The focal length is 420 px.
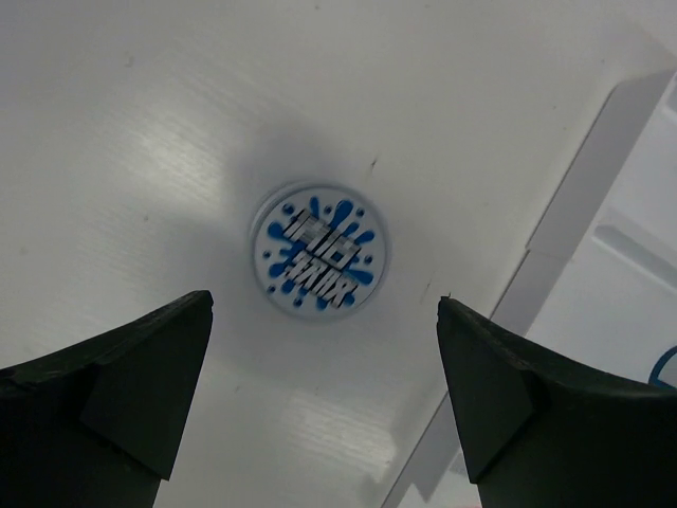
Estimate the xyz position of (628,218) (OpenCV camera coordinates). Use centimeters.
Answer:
(20.4, -2.8, 28.9)

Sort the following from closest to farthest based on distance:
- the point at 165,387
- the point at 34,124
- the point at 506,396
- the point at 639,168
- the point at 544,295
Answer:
the point at 506,396, the point at 165,387, the point at 34,124, the point at 544,295, the point at 639,168

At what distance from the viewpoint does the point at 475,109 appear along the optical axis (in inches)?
10.04

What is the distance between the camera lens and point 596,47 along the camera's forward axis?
264 millimetres

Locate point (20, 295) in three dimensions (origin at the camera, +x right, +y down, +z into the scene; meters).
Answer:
(-0.172, 0.021, 0.222)

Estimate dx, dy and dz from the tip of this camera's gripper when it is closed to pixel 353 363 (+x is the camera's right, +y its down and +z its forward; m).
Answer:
(0.016, 0.052, 0.120)

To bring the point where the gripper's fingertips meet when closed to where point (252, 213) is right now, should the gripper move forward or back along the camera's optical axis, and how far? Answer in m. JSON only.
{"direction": "forward", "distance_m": 0.090}

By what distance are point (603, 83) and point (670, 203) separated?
103 millimetres

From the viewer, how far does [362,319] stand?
0.870 ft

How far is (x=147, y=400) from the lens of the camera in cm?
10.2

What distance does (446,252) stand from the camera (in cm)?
26.8

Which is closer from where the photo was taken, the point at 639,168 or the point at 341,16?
the point at 341,16

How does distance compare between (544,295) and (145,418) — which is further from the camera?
(544,295)

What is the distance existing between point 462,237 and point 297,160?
116 millimetres

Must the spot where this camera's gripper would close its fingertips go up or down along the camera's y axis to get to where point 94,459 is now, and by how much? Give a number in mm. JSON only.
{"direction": "down", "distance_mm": 23}

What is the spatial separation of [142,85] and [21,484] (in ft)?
0.666

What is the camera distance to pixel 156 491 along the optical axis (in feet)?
0.356

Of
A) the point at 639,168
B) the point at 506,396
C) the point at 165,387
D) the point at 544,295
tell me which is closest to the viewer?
the point at 506,396

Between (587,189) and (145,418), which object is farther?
(587,189)

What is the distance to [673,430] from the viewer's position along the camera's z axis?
1.86 inches

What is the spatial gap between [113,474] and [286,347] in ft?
0.563

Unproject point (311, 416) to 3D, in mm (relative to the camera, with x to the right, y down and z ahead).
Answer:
(-18, 103, 270)

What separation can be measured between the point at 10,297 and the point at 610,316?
0.385 m

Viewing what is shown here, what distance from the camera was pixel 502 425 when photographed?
0.088 meters

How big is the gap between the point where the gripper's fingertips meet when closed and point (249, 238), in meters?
0.107

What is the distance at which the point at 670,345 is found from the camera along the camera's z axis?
12.47 inches

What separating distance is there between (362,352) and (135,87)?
0.201 metres
